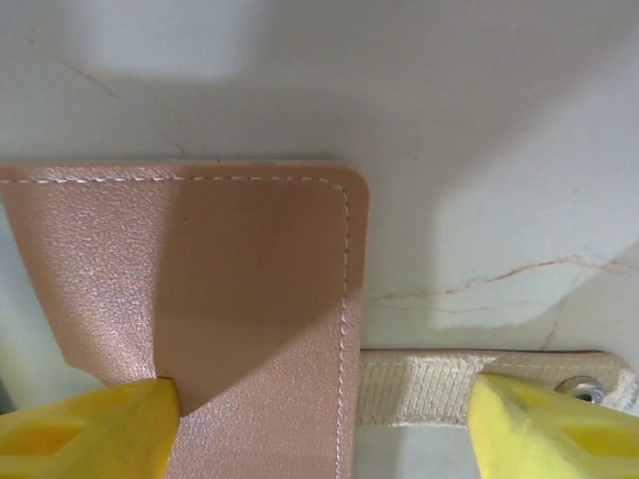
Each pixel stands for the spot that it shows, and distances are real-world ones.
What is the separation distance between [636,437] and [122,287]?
0.09m

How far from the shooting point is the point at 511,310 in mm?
84

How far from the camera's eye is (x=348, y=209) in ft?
0.23

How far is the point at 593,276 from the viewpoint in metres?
0.08

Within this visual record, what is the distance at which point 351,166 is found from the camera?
6.9 cm

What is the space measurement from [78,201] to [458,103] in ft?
0.21

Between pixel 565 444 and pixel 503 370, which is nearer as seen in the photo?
pixel 565 444

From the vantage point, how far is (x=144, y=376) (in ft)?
0.28

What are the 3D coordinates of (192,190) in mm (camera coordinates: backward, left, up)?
(-70, 21, 8)

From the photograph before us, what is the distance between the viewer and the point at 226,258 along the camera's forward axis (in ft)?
0.25

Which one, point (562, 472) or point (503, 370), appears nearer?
point (562, 472)

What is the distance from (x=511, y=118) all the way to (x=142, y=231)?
62mm

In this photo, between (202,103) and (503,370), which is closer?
(202,103)

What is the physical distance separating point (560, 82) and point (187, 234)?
0.207ft

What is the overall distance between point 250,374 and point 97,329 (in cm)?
3.1

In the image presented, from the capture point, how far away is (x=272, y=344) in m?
0.08

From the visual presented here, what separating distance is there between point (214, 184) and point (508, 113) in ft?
0.15

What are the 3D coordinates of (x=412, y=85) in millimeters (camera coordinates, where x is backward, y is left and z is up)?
(-64, -14, 23)

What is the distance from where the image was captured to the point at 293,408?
3.59 inches

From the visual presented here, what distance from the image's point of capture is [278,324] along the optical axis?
0.08 m

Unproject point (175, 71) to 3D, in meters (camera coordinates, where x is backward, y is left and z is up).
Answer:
(-0.063, 0.021, 0.024)
